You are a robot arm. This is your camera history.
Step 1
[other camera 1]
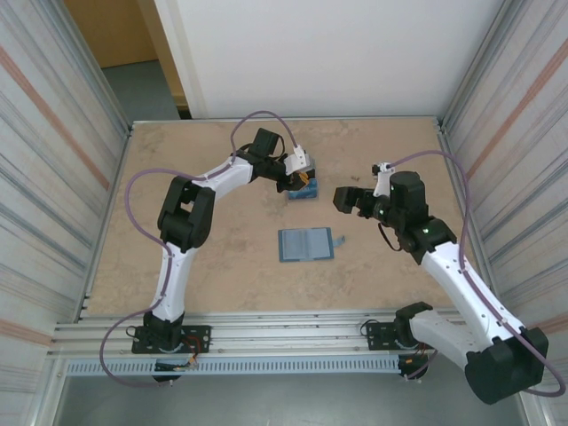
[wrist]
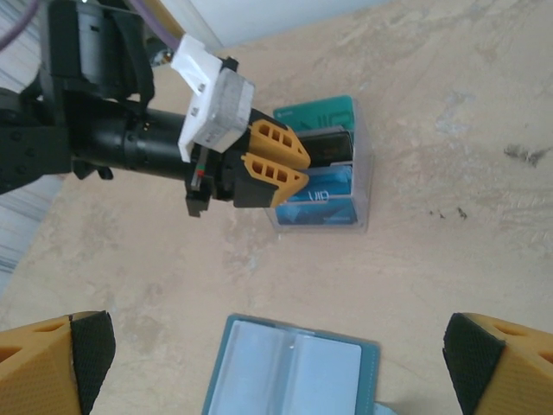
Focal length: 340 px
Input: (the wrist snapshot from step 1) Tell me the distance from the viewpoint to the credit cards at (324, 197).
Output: Roughly 33.8 centimeters.
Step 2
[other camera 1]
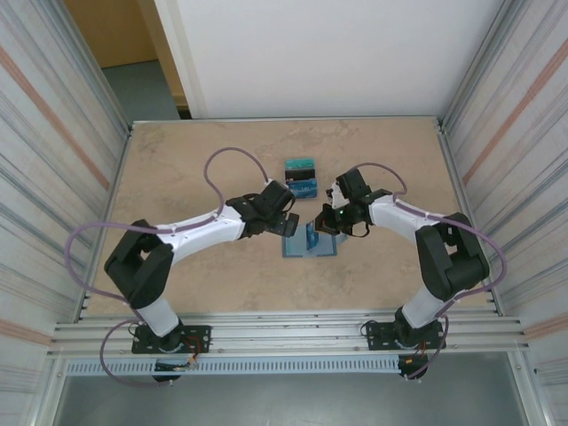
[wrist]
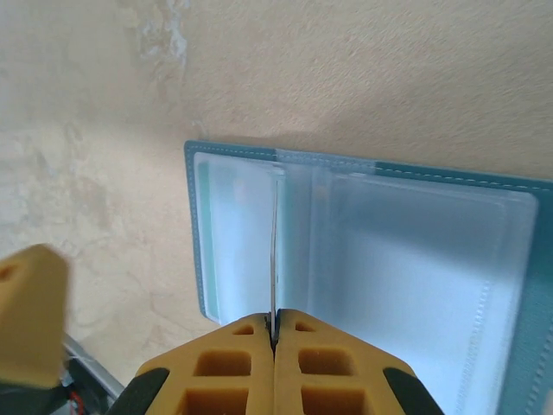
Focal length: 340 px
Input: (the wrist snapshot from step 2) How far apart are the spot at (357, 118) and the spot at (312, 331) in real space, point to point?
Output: Roughly 7.5 centimeters.
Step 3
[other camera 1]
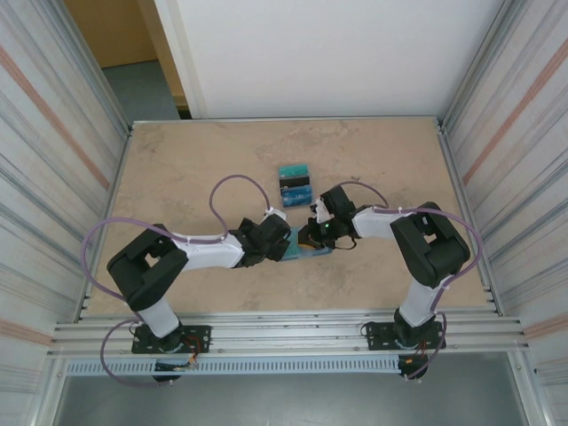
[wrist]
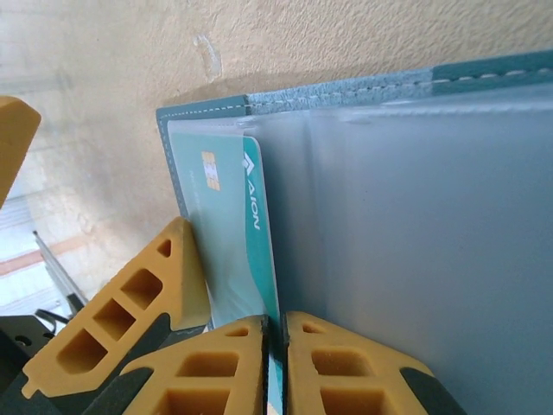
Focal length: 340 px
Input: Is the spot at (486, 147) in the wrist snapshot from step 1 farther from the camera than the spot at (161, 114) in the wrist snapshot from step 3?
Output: Yes.
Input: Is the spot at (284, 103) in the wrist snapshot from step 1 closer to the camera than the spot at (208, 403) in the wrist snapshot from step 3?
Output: No.
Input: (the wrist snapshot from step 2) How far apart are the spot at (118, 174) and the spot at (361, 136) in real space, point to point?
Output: Roughly 17.8 centimeters.
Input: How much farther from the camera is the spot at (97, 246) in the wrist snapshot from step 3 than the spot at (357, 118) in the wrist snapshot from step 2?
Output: 16.1 centimeters.
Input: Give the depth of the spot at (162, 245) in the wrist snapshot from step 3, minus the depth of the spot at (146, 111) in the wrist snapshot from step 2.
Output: -7.9 centimeters.
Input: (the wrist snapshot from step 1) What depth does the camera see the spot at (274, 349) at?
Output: Roughly 31.8 centimeters.
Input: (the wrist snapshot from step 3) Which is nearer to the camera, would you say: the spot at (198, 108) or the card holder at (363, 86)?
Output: The card holder at (363, 86).
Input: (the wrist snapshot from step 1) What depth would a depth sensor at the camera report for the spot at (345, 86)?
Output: Roughly 44.3 centimeters.
